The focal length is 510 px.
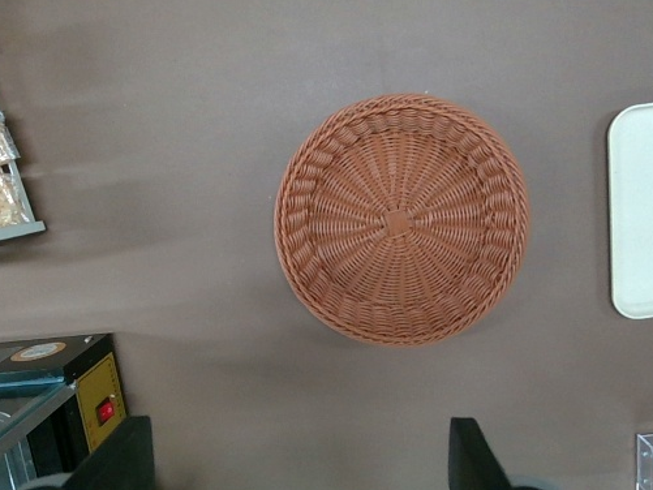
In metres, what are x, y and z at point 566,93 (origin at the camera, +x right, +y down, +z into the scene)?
(0.287, -0.181, 0.599)

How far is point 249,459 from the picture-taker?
713 millimetres

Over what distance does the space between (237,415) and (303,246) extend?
0.267m

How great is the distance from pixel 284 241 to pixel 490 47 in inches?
13.12

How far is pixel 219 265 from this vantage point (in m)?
0.664

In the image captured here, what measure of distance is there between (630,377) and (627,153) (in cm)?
29.6

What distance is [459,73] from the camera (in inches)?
23.76

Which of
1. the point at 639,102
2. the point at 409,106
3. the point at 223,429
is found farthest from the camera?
the point at 223,429

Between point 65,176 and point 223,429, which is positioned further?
point 223,429

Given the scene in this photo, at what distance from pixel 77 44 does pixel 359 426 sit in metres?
0.608

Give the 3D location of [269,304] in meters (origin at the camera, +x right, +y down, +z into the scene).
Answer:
(-0.075, 0.079, 0.670)

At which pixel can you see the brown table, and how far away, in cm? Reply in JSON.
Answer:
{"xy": [312, 73], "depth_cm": 61.5}

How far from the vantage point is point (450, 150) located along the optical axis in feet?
1.977

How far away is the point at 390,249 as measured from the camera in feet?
2.081

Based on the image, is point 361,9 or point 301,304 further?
point 301,304

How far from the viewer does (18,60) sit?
24.97 inches

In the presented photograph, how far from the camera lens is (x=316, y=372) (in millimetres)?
682

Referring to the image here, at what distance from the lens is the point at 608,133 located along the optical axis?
601 mm
